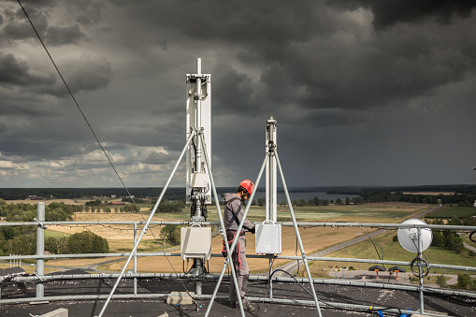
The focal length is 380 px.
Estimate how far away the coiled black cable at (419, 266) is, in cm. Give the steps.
Endpoints: (417, 256), (417, 277)
True size ≈ 25.8 cm
Apparent size = 277 - 256 = 21 px
Depth = focal length * true size / apparent size = 380 * 25.8 / 21 = 466.9 cm
